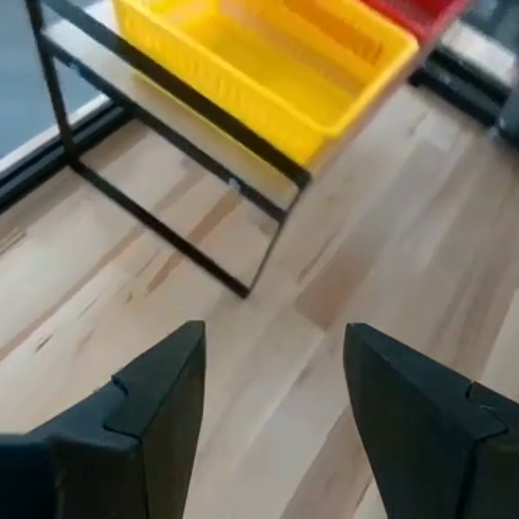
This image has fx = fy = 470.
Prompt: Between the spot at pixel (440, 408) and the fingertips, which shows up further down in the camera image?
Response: the spot at pixel (440, 408)

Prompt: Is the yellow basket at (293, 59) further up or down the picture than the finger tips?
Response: up

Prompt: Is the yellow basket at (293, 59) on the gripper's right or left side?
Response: right

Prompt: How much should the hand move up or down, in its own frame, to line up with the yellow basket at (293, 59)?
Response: up 7.8 cm

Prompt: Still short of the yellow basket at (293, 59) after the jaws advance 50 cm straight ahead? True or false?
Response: false

